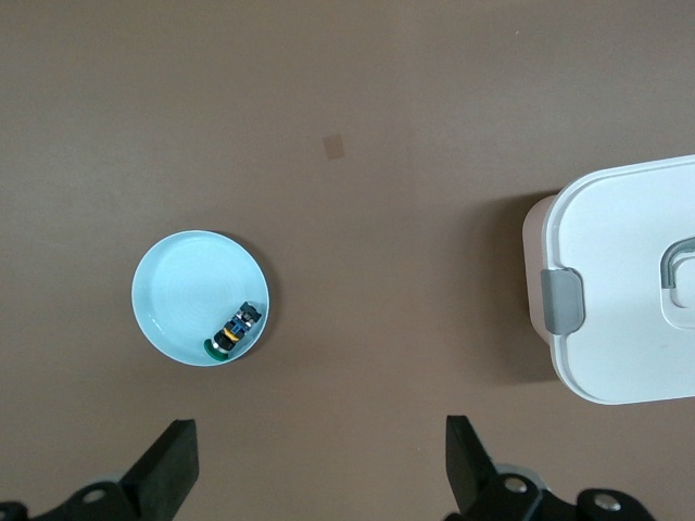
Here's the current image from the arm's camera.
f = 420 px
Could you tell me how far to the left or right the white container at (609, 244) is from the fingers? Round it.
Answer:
right: 26 cm
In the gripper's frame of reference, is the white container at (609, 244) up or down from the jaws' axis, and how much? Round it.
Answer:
up: 6 cm
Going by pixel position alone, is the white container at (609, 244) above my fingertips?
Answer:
yes
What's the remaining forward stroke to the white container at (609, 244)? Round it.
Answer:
approx. 24 cm
